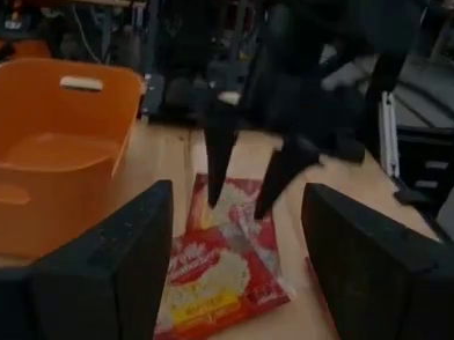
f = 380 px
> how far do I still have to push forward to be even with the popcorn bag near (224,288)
~18.5 cm
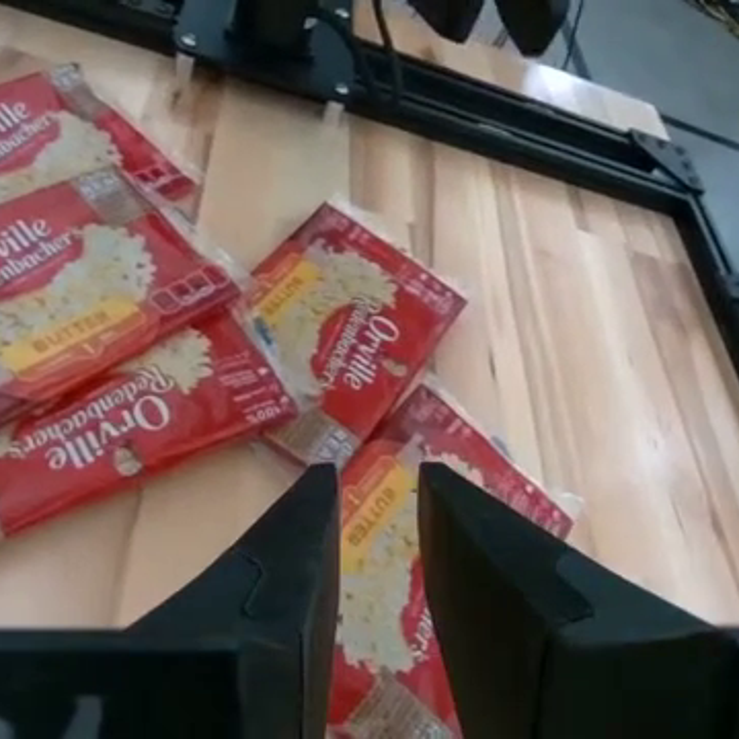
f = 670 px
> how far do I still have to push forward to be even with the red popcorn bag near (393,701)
~9.6 cm
